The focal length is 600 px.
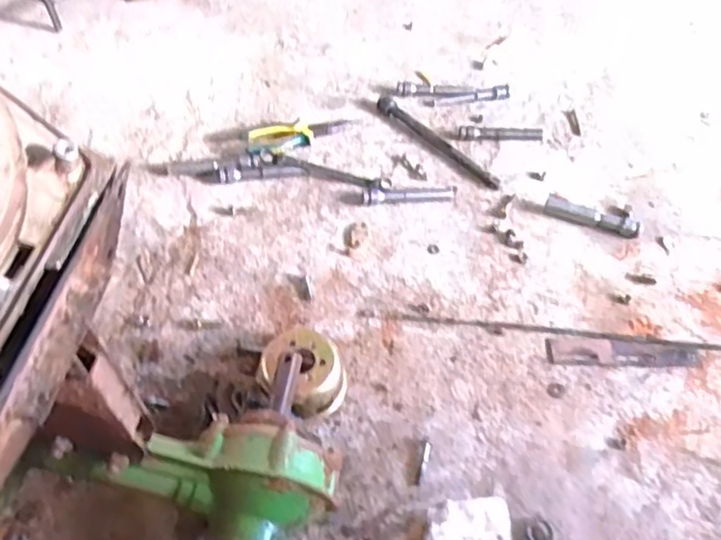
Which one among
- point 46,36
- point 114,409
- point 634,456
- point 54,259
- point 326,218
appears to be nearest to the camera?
point 54,259

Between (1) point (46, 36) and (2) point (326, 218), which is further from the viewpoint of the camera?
(1) point (46, 36)

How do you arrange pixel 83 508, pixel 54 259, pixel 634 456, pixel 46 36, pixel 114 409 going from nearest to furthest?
pixel 54 259 < pixel 114 409 < pixel 83 508 < pixel 634 456 < pixel 46 36

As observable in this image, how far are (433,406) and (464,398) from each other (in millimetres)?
40

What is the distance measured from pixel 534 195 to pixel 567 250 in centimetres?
10.6

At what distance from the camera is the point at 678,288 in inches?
32.25

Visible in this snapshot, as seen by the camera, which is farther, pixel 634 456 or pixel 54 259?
pixel 634 456

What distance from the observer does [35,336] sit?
1.085 ft

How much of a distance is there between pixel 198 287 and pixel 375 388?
264mm

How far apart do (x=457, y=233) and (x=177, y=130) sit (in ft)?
1.538

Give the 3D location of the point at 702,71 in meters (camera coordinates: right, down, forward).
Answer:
(0.631, -0.366, 1.115)

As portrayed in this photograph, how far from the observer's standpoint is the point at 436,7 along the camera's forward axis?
1.193 meters

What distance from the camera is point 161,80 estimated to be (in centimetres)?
101.2

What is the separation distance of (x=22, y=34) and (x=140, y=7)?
21.3cm

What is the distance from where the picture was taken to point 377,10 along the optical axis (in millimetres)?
1181

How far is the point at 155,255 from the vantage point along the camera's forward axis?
2.631ft

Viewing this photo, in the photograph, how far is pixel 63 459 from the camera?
1.624ft

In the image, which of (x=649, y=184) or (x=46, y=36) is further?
(x=46, y=36)

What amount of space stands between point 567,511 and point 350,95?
0.710 m

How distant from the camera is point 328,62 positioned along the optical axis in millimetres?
1067

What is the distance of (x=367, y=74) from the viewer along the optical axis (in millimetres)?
1055

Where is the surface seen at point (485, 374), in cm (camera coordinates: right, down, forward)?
(15.3, 12.8, 73.4)

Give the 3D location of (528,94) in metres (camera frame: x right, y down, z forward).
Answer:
(0.289, -0.303, 1.039)
